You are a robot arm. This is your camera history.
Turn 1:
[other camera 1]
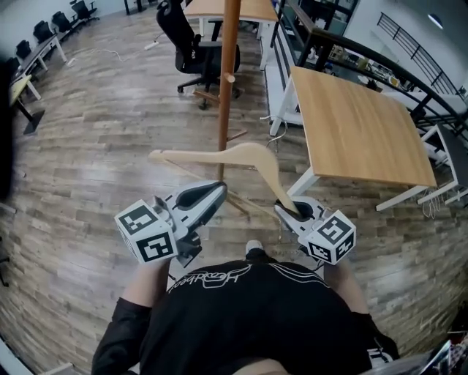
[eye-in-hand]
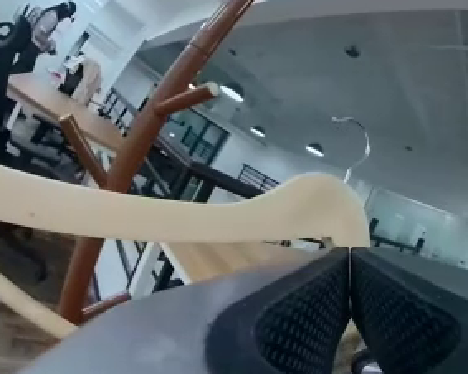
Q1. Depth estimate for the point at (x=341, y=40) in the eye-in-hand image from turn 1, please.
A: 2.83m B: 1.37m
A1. A

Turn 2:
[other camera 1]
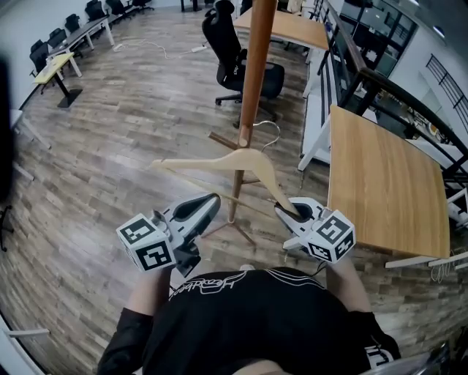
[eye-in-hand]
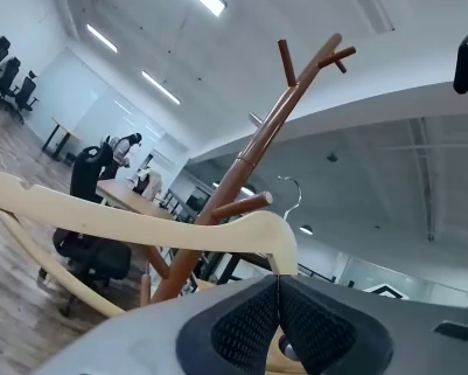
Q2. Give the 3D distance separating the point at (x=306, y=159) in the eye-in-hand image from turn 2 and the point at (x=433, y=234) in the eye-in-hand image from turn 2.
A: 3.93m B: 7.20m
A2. A

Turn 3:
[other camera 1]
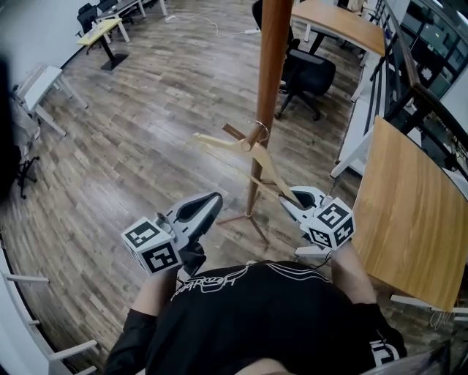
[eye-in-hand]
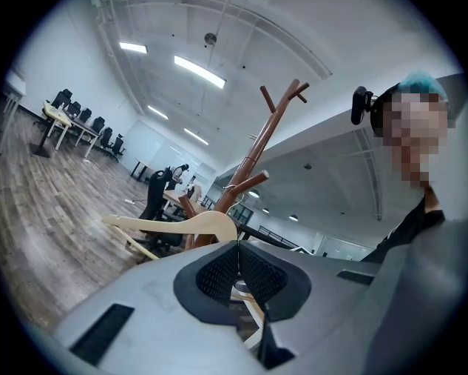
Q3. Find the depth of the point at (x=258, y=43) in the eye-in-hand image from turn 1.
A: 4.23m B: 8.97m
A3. A

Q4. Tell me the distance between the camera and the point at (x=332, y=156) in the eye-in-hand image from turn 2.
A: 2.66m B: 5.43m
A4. A

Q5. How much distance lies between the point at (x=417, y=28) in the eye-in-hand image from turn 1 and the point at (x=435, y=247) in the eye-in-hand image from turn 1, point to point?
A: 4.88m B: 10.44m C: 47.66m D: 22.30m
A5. A

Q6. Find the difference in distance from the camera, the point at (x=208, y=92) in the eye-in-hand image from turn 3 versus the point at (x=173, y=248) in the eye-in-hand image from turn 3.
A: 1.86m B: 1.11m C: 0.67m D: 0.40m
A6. B

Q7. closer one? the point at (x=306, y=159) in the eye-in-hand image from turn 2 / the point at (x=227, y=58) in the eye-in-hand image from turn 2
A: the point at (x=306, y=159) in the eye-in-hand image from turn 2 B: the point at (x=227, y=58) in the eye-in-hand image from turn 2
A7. B

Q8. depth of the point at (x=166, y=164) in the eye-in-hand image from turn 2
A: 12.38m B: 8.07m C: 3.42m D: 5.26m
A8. D

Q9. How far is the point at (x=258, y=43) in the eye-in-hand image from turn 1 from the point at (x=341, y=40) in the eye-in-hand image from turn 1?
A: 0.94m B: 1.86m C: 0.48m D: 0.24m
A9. B

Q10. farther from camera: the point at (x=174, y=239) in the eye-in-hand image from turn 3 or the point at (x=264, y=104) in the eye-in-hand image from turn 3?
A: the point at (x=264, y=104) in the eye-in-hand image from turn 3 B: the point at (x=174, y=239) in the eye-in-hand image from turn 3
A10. A

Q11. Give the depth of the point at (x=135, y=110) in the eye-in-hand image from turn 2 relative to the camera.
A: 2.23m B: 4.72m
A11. B

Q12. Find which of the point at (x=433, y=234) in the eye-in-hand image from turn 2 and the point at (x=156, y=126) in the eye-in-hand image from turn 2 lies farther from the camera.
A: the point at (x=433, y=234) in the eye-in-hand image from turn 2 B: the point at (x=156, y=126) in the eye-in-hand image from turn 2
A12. B

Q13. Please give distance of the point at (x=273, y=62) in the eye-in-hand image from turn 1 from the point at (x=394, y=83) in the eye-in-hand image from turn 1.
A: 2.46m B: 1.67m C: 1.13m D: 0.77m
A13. A

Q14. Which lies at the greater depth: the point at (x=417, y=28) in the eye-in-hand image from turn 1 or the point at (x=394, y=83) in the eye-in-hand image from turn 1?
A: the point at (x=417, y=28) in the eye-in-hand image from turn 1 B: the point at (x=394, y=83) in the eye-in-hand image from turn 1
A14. B

